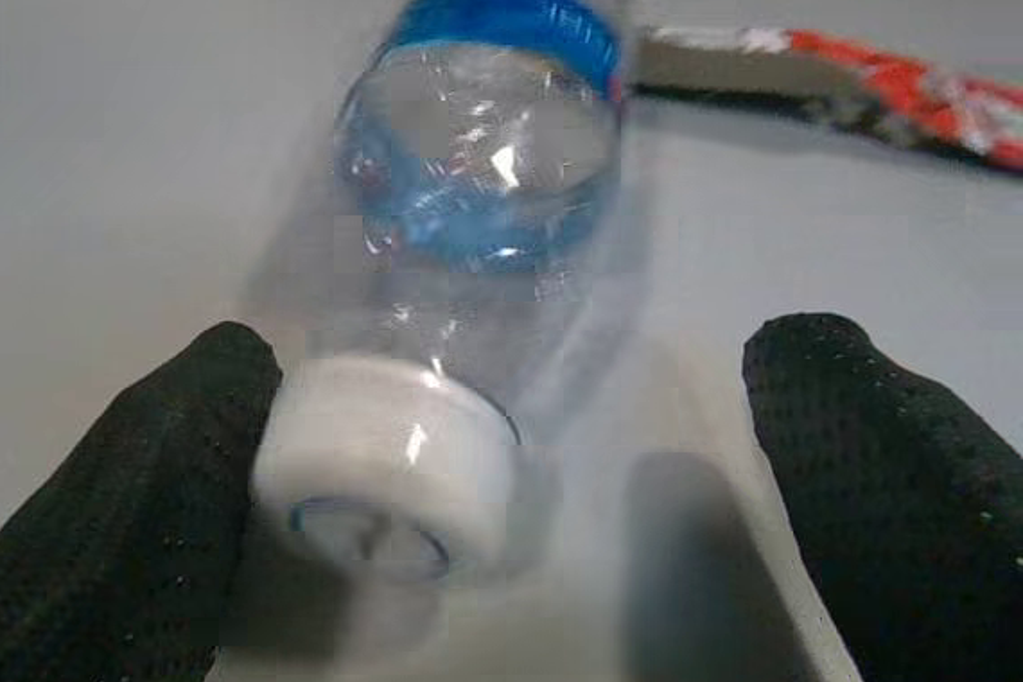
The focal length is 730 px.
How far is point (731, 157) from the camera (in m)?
0.171
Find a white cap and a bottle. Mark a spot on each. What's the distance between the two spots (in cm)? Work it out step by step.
White cap: at (386, 463), depth: about 6.5 cm
Bottle: at (478, 149), depth: about 10.0 cm
Offset in the image plane: about 3.6 cm
Depth offset = 10.0 - 6.5 = 3.5 cm
Straight-line distance = sqrt(offset in the image plane^2 + depth offset^2) = sqrt(3.6^2 + 3.5^2) = 5.0 cm
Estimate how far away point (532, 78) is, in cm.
10.4
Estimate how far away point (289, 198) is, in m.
0.146
